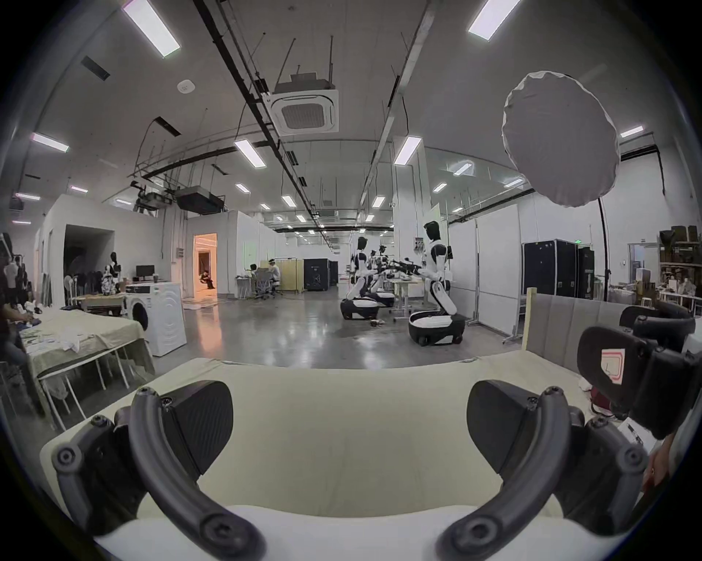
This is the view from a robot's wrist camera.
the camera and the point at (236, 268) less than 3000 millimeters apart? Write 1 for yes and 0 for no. 0
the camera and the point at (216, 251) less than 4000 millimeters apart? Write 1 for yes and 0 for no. 0
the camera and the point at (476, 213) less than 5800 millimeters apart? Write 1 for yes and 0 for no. 0
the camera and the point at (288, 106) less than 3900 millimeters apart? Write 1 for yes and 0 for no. 1
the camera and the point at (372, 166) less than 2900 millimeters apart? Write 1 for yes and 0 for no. 0
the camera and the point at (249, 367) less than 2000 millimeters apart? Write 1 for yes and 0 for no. 1
